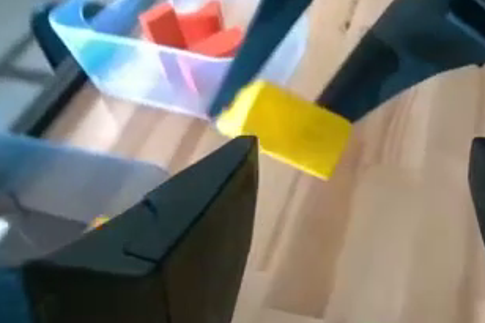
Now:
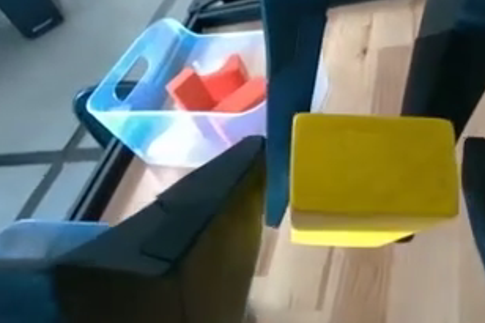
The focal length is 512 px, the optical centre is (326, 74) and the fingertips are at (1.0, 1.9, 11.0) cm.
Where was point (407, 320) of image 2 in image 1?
[352, 294]
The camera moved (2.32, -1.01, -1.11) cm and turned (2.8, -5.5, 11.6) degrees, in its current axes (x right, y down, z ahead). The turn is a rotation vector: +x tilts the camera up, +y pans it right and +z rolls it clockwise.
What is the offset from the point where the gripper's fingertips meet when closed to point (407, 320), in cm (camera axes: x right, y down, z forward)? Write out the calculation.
In image 1: (352, 294)
Lens distortion: small
Without the rotation = (352, 294) rotated by (-2.8, 5.5, -11.6) degrees = (451, 312)
Disparity in x = 451 - 407 = 44 px
Pixels from centre = 451 - 326 = 125 px
Depth = (focal length · move right - pixels from centre · move ahead) / disparity = (512 · 2.32 - 125 · (-1.11)) / 44 = (1187.84 - (-138.75)) / 44 = 1326.59 / 44 = 30.1 cm
Right of the camera ≈ 4.8 cm
Down from the camera ≈ 14.7 cm
From the fingertips = (right, down, depth) - fingertips = (4.8, 14.7, 30.1) - (1.0, 1.9, 11.0) = (3.8, 12.8, 19.1) cm
Is that point where the fingertips would close? no
